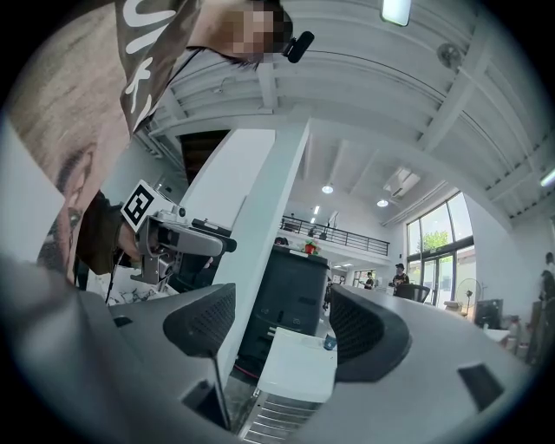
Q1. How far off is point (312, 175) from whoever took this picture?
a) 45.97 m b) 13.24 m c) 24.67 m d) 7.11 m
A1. d) 7.11 m

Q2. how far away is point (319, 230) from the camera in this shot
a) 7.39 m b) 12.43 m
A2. a) 7.39 m

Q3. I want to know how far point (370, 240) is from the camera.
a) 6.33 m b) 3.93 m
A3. a) 6.33 m

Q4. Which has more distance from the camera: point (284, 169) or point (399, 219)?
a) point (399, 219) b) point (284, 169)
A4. a) point (399, 219)

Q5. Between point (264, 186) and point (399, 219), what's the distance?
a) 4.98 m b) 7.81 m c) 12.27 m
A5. b) 7.81 m

